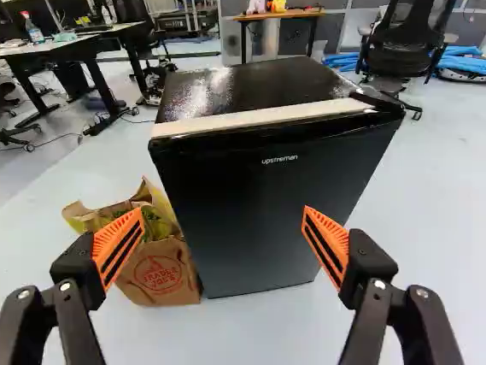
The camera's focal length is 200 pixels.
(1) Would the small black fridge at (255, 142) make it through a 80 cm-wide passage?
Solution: Yes.
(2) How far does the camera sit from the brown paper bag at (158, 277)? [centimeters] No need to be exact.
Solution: ~79 cm.
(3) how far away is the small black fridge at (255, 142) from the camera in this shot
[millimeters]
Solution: ~360 mm.
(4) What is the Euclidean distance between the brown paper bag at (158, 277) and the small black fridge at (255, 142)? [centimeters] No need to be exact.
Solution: ~70 cm.
